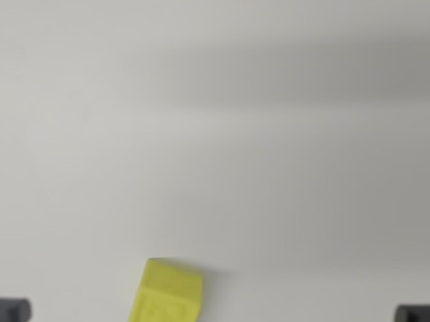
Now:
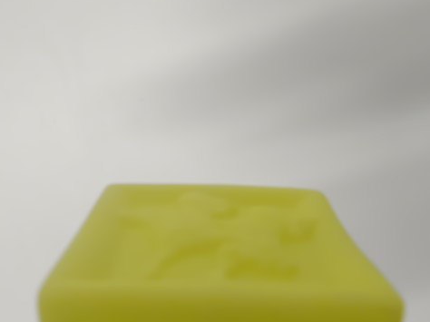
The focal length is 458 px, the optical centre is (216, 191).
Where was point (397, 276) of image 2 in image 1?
out of view
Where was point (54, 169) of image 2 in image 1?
[18, 287]
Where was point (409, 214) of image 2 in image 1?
out of view
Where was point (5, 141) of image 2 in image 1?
out of view
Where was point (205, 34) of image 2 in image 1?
[172, 219]
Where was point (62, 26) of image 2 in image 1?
[58, 184]
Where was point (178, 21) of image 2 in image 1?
[153, 204]
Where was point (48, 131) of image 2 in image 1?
[21, 258]
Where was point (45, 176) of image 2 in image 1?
[8, 291]
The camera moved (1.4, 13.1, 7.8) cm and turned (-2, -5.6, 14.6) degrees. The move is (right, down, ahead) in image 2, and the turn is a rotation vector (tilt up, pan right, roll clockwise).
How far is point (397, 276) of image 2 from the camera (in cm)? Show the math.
In image 1: out of view, so can't triangulate
Depth: about 39.9 cm
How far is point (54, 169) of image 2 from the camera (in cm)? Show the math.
In image 1: (18, 287)
Lens distortion: small
Without the rotation = (18, 287) rotated by (2, 5.6, -14.6) degrees = (97, 307)
Disparity in y = 307 - 169 = 138 px
Pixels from centre = 307 - 191 = 116 px
Depth = (focal length * move down - pixels from centre * move ahead) / disparity = (458 * 13.1 - 116 * 7.8) / 138 = (5999.8 - 904.8) / 138 = 5095 / 138 = 36.9 cm
